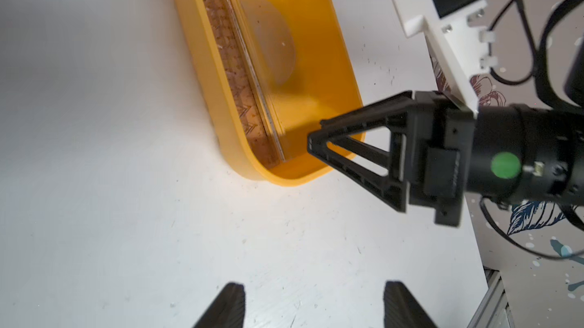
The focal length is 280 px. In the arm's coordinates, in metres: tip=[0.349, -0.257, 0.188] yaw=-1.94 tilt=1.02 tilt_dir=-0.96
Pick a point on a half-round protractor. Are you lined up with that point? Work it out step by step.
Half-round protractor: at (272, 36)
Going straight down, the gripper lands at: (168, 259)
Error right in the image ≈ 0.077 m
Error up in the image ≈ 0.228 m
Image right, in the arm's axes = (cos(yaw), sin(yaw)) = (cos(-1.94), sin(-1.94)) = (-0.361, -0.933)
Image up, in the arm's axes = (-sin(yaw), cos(yaw)) = (0.933, -0.361)
Move = error right × image right + error up × image up = 0.077 × (-0.361, -0.933) + 0.228 × (0.933, -0.361) = (0.185, -0.154) m
New position = tip + move = (0.349, -0.257) + (0.185, -0.154) = (0.534, -0.411) m
Distance to move = √(0.185² + (-0.154)²) = 0.241 m
Lined up (within 0.02 m)? 0.241 ≥ 0.02, so no
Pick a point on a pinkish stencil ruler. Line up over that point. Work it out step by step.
Pinkish stencil ruler: at (234, 62)
Going straight down, the gripper lands at: (168, 259)
Error right in the image ≈ 0.033 m
Error up in the image ≈ 0.177 m
Image right, in the arm's axes = (cos(yaw), sin(yaw)) = (cos(-1.94), sin(-1.94)) = (-0.361, -0.933)
Image up, in the arm's axes = (-sin(yaw), cos(yaw)) = (0.933, -0.361)
Move = error right × image right + error up × image up = 0.033 × (-0.361, -0.933) + 0.177 × (0.933, -0.361) = (0.153, -0.095) m
New position = tip + move = (0.349, -0.257) + (0.153, -0.095) = (0.502, -0.352) m
Distance to move = √(0.153² + (-0.095)²) = 0.180 m
Lined up before moving (within 0.02 m)? 0.180 ≥ 0.02, so no
